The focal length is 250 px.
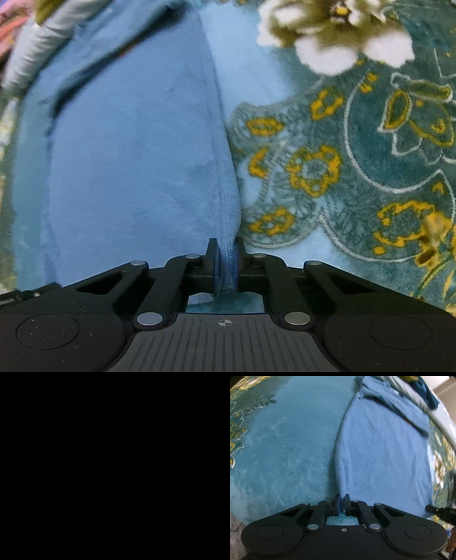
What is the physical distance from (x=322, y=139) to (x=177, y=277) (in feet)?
0.451

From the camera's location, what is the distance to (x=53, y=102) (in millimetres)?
325

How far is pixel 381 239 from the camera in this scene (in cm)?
14.4

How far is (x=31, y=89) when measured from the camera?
1.482 ft

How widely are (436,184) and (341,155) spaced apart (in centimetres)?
7.6

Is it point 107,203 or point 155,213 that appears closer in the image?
point 155,213

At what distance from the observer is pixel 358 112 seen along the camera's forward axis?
15.8 cm

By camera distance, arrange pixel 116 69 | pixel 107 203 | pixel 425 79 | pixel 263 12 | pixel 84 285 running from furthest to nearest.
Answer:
pixel 116 69 > pixel 107 203 > pixel 263 12 > pixel 425 79 > pixel 84 285

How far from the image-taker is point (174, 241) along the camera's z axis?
7.69 inches

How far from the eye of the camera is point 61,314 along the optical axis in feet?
0.157

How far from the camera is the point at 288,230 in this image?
17.1 centimetres

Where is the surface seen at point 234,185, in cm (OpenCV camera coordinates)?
(0.5, 0.0, 18.3)

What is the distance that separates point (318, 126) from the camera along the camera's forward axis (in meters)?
0.170

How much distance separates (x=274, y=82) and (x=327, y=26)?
76 mm

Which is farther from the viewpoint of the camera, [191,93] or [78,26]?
[78,26]

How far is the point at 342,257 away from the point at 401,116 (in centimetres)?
10.9

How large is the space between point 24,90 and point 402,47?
776 millimetres

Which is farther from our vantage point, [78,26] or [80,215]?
[78,26]

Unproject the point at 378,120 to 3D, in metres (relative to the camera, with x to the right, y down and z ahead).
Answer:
(0.108, -0.047, 0.151)

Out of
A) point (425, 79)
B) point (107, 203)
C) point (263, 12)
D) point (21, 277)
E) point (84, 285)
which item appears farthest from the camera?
point (21, 277)

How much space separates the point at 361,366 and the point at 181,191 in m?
0.185

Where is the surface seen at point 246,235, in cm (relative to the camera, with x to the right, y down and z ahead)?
(1.4, 3.6, 18.2)

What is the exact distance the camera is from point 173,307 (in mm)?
63
